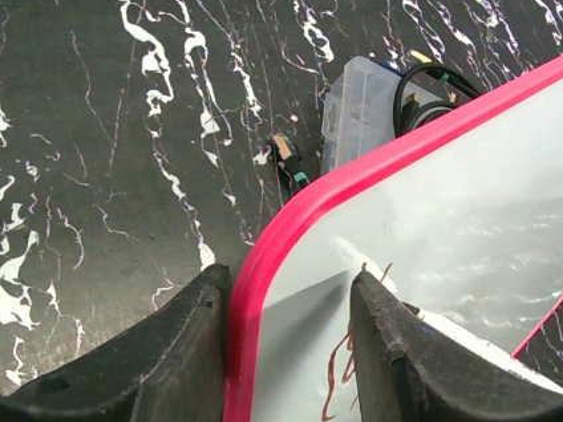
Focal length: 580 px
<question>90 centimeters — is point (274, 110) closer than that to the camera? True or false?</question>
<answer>true</answer>
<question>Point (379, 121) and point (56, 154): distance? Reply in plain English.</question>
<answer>The estimated distance from point (56, 154) to point (379, 121) is 24.8 centimeters.</answer>
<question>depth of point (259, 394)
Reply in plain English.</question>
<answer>The distance from the camera to point (259, 394) is 14.9 centimeters.</answer>
